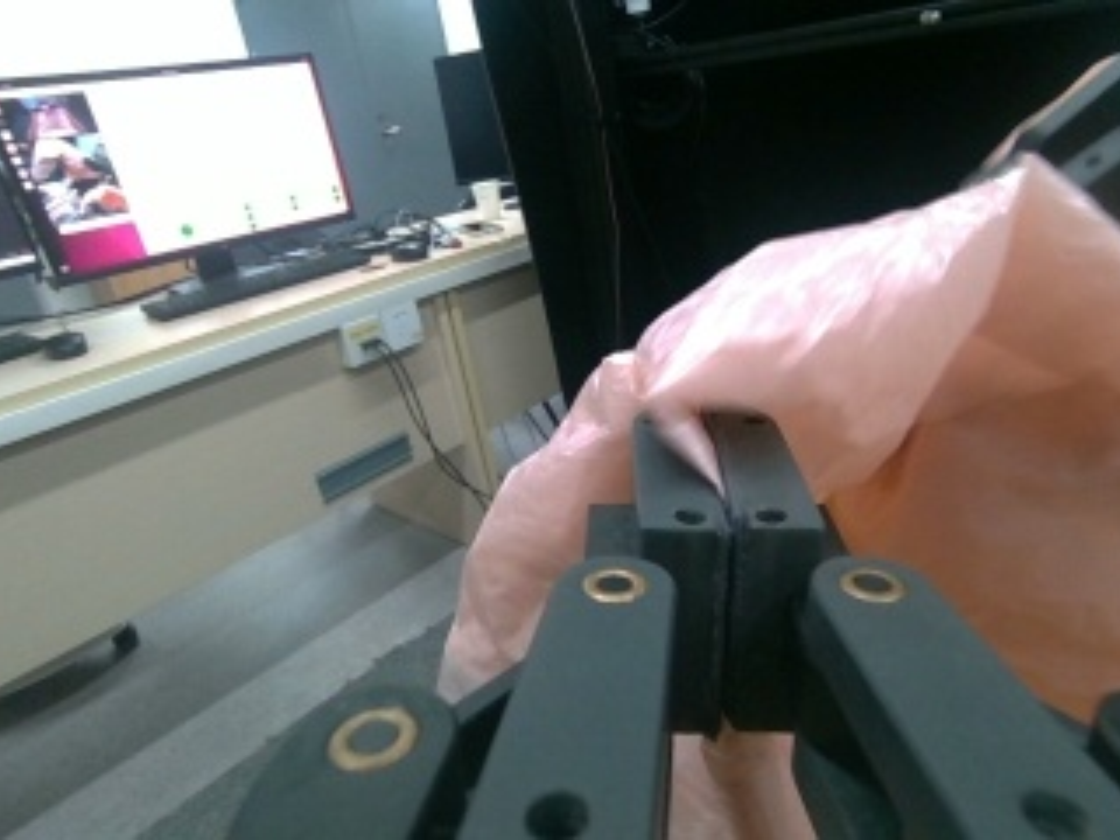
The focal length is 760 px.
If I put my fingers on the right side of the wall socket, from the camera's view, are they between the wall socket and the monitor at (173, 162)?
no
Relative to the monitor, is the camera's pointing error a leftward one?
no
